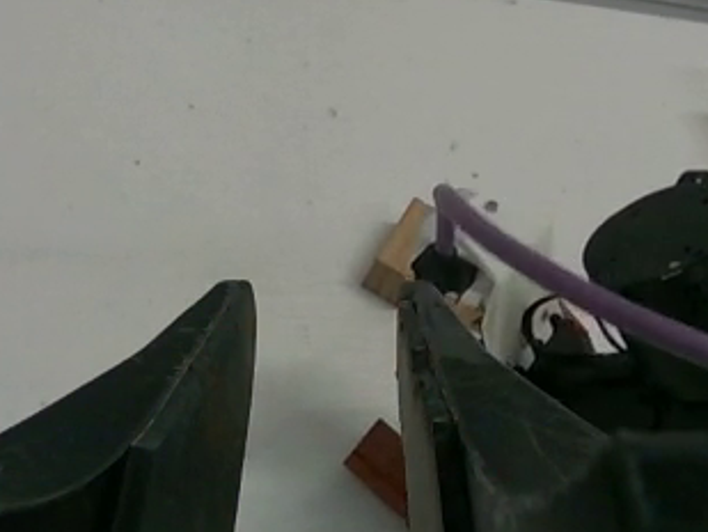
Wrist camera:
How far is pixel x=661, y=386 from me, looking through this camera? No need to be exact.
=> It's about 31 centimeters away.
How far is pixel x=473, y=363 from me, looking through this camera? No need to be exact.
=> It's about 10 centimeters away.
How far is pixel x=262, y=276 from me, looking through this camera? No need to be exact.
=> It's about 52 centimeters away.
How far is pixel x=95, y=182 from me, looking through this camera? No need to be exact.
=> It's about 52 centimeters away.
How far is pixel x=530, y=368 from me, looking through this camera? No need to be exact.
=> It's about 38 centimeters away.
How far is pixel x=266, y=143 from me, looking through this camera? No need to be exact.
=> It's about 57 centimeters away.
